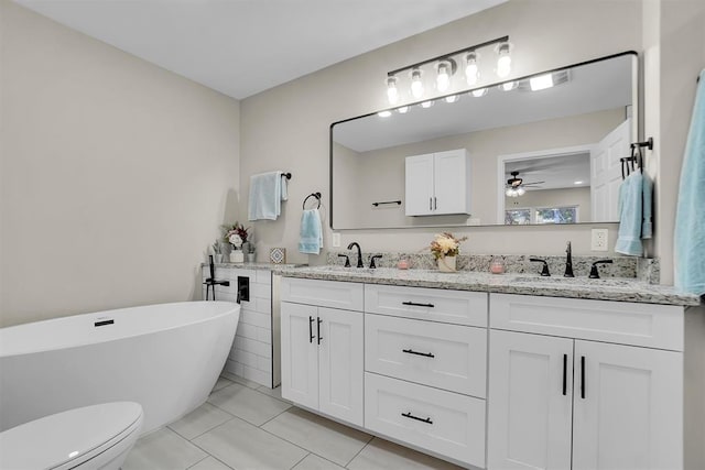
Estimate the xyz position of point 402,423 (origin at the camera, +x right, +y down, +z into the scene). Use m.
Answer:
(0.26, 0.97, 1.63)

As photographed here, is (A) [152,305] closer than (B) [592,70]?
No

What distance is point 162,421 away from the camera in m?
1.92

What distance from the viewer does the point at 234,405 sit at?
2.23 m

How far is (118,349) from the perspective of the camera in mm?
1669

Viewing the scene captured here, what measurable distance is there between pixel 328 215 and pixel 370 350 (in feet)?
4.18

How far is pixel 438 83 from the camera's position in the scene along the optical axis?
81.8 inches

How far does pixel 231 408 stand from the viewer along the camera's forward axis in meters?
2.19

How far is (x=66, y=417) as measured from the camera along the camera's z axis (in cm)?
125

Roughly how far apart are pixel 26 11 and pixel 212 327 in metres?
2.31

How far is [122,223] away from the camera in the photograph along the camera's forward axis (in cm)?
245

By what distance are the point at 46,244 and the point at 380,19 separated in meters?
2.65

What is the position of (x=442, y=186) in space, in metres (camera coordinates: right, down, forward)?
(0.60, -0.32, 2.12)

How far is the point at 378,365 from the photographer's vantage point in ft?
5.59

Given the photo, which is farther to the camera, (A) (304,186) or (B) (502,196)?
(A) (304,186)

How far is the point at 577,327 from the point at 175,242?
2.88 meters

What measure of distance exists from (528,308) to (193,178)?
9.28 ft

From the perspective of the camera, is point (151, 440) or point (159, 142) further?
point (159, 142)

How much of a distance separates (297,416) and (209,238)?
1809 mm

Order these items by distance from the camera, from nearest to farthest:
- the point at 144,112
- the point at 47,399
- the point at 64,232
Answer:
the point at 47,399 → the point at 64,232 → the point at 144,112

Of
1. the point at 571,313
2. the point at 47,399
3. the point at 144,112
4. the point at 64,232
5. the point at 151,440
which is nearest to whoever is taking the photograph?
the point at 571,313

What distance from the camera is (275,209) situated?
113 inches

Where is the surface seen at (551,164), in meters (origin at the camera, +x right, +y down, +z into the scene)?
(1.12, -0.40, 1.80)
